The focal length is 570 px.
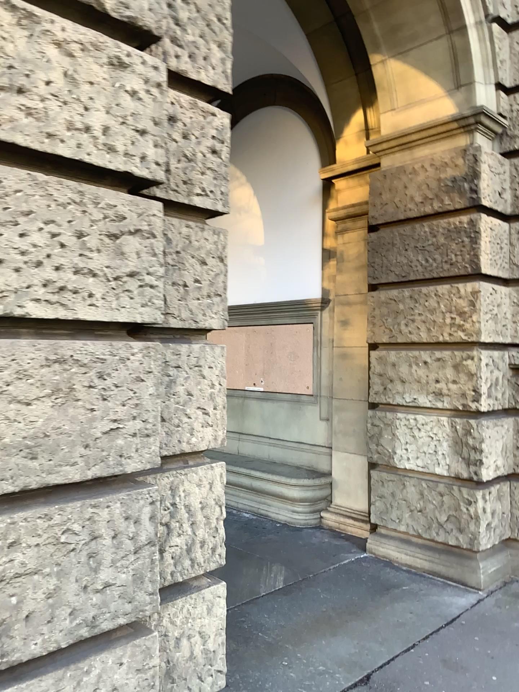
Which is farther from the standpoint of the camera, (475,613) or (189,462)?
(475,613)

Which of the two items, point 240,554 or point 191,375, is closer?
point 191,375

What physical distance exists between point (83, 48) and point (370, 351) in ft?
11.9

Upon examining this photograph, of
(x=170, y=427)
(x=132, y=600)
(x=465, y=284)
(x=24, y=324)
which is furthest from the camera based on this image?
(x=465, y=284)

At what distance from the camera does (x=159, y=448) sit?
2.09m

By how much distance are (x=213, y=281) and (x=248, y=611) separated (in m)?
2.38

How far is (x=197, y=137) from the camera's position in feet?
7.87

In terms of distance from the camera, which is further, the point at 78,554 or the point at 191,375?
the point at 191,375

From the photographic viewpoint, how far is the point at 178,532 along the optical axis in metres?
2.30

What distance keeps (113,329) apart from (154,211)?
17.8 inches

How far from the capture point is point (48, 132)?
5.77 ft

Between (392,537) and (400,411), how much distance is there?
1048mm

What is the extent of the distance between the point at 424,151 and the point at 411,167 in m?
0.16

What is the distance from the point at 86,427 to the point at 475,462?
10.8 ft

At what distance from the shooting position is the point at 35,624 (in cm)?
171

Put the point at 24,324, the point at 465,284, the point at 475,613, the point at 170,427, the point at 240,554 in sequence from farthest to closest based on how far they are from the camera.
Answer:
the point at 240,554, the point at 465,284, the point at 475,613, the point at 170,427, the point at 24,324

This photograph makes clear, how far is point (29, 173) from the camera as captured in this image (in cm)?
174

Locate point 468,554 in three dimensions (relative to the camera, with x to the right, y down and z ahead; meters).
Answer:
(1.57, 1.62, 4.31)

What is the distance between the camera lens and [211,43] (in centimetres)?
241

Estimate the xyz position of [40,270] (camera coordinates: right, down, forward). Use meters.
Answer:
(-0.66, -0.21, 1.74)

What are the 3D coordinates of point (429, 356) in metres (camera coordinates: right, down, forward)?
(1.34, 0.14, 4.50)

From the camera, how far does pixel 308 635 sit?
3414 mm

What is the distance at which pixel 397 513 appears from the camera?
4691 millimetres
